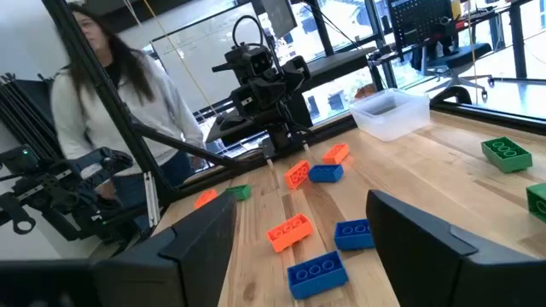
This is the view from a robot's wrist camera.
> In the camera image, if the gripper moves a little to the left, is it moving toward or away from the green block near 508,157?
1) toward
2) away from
2
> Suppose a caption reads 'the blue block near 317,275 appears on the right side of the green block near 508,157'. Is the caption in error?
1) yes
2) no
1
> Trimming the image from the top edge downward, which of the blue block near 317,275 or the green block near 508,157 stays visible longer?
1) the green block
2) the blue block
2
